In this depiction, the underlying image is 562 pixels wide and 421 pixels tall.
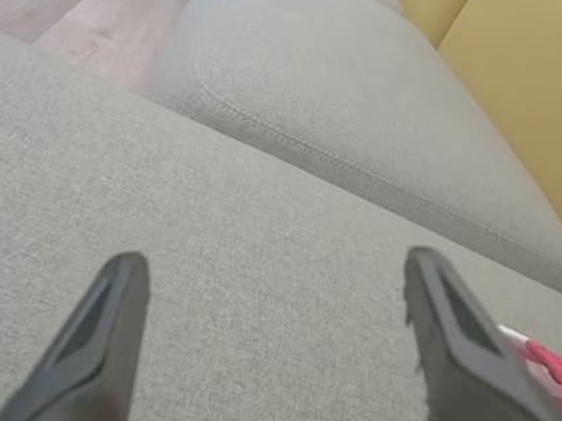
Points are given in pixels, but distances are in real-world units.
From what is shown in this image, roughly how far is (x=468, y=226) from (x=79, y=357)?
67.7 cm

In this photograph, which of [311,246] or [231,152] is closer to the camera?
[311,246]

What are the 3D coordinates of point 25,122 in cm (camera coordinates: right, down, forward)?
(-14.5, -5.0, 36.8)

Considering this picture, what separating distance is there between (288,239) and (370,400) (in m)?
0.12

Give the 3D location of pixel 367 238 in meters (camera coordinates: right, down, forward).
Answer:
(0.059, 0.019, 0.446)

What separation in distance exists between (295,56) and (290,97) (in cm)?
12.9

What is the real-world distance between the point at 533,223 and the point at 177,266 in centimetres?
57.9

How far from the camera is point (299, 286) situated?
0.35 metres

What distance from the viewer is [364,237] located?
44.8 centimetres

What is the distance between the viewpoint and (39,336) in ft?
0.80

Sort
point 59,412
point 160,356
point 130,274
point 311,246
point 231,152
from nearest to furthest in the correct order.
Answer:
point 59,412 → point 130,274 → point 160,356 → point 311,246 → point 231,152

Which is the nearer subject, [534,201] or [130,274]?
[130,274]

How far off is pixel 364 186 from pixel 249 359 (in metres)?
0.43

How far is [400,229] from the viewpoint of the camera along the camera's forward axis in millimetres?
497

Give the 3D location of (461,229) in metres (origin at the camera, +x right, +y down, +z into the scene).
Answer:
(0.199, 0.021, 0.719)

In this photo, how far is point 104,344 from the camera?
8.6 cm

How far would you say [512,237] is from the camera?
0.74 metres

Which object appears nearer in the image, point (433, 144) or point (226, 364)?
point (226, 364)

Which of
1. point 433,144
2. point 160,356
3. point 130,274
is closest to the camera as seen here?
point 130,274

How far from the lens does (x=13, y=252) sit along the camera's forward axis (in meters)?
0.28

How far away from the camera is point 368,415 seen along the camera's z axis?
292 mm

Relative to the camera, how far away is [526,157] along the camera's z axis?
3.571 ft

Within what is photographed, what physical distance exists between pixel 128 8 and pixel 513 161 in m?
1.24
